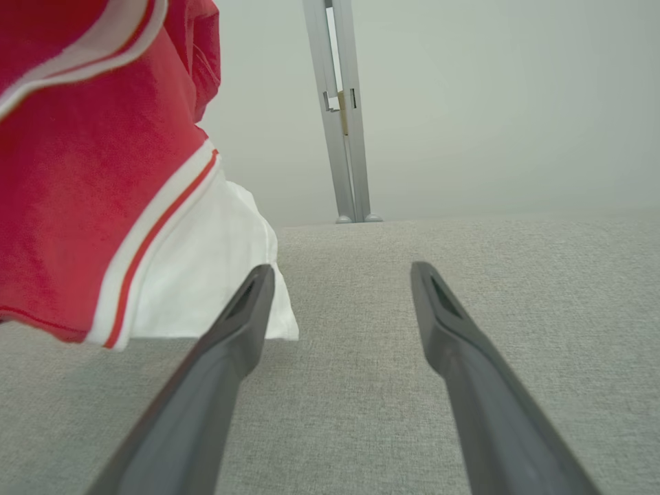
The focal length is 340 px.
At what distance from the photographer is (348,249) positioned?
15.22 inches

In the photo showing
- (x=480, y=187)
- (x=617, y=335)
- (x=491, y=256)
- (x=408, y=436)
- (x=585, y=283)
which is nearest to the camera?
(x=408, y=436)

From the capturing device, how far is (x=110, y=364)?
28.1 centimetres

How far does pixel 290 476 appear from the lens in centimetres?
18.8

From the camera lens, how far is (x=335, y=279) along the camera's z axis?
1.094 ft

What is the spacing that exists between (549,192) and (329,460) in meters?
0.67

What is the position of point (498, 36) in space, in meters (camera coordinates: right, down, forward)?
(0.275, -0.343, 0.542)

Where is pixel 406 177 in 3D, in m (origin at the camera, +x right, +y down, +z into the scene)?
(0.157, -0.142, 0.695)

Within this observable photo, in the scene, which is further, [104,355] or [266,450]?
[104,355]

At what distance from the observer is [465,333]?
7.9cm

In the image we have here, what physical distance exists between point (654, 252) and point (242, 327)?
1.291ft

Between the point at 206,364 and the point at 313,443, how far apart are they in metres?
0.16

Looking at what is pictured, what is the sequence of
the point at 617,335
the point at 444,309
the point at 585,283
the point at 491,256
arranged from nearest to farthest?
the point at 444,309 → the point at 617,335 → the point at 585,283 → the point at 491,256

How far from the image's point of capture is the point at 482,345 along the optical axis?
76 mm

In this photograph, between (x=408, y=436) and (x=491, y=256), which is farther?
(x=491, y=256)

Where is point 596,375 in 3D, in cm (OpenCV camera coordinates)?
(16.8, 8.1, 21.0)

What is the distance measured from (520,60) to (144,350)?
2.210ft

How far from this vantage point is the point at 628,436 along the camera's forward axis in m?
0.18

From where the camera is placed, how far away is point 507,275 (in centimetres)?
30.3

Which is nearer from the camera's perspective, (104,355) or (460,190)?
(104,355)

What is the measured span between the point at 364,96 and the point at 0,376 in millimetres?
635

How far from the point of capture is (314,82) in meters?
0.63

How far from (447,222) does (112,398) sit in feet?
1.24
